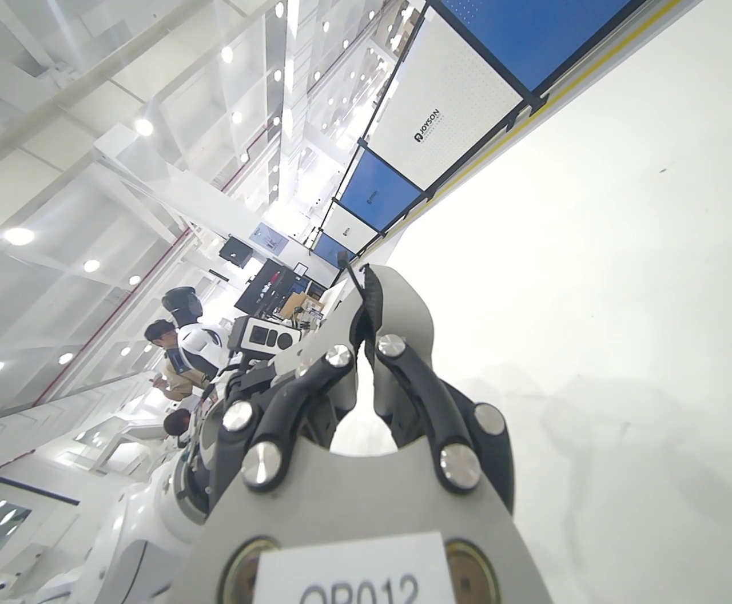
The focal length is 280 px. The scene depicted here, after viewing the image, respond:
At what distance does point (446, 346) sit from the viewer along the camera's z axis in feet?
0.917

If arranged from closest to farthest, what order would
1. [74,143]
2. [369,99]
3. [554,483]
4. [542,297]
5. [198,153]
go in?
[554,483] → [542,297] → [74,143] → [198,153] → [369,99]

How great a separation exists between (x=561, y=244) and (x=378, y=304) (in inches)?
7.96

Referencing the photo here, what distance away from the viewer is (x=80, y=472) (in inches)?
156.42

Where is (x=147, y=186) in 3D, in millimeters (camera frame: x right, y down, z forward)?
(-3299, -1486, 3742)

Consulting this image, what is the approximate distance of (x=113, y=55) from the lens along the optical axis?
9.966 ft

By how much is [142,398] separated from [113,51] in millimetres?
5636

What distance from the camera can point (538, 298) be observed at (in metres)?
0.210

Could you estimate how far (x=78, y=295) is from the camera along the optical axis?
4057 millimetres

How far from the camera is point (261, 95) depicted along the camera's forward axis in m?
4.776

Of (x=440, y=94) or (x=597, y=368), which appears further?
(x=440, y=94)

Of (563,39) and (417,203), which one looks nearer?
(563,39)

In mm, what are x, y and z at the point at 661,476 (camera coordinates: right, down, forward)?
(119, 78, 104)

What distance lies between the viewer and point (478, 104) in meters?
2.046

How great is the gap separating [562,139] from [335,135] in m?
6.138

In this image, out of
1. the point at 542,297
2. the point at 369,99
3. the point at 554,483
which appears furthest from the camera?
the point at 369,99

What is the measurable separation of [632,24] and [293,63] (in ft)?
15.889

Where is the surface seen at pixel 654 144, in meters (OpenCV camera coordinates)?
(0.216, -0.108, 0.196)

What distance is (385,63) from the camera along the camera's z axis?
515.5 centimetres

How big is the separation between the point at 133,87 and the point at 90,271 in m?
2.881

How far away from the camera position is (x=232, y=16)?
12.018ft

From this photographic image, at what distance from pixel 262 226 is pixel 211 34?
2.738 metres
